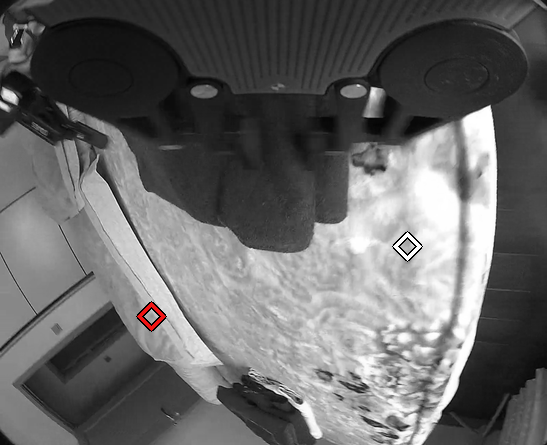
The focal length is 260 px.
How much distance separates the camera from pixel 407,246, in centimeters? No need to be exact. 19
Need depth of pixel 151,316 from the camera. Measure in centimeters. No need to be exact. 64
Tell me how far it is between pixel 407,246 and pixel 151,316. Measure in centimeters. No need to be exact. 69
